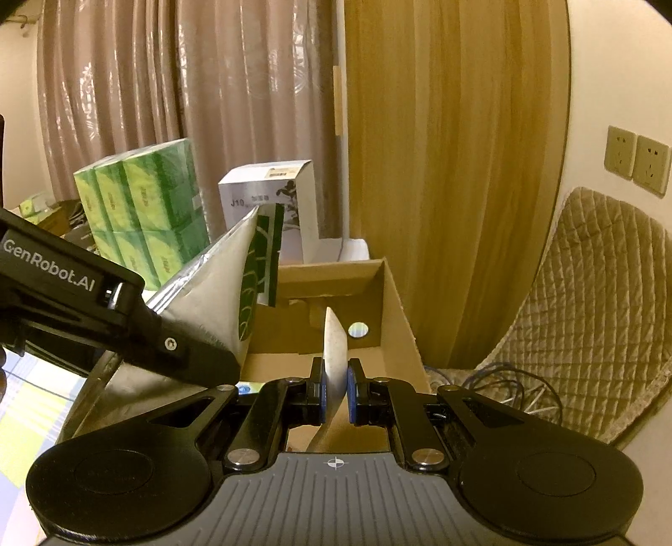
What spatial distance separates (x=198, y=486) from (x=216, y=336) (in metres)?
0.10

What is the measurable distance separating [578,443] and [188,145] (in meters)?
0.56

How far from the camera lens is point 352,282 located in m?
0.34

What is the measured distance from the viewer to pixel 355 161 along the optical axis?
577mm

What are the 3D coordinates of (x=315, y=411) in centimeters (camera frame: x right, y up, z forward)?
(-0.6, -3.6, 9.0)

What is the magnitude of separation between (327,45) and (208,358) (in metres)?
1.42

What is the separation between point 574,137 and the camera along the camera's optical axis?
48.3 centimetres

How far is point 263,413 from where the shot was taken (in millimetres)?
75

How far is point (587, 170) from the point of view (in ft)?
1.53

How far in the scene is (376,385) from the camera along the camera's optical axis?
0.10 meters

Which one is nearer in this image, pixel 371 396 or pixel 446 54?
pixel 371 396

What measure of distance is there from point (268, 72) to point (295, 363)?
129.2cm

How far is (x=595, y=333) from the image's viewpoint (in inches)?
16.18

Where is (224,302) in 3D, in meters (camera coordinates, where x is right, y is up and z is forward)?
(-0.051, -0.005, 0.140)

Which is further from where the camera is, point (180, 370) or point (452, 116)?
point (452, 116)

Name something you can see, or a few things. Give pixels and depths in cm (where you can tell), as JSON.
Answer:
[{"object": "pouch", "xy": [210, 303], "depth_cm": 13.5}, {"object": "box", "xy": [399, 319]}]

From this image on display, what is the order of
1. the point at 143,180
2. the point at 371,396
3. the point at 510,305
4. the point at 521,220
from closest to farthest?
the point at 371,396, the point at 143,180, the point at 521,220, the point at 510,305

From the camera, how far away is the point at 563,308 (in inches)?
20.25
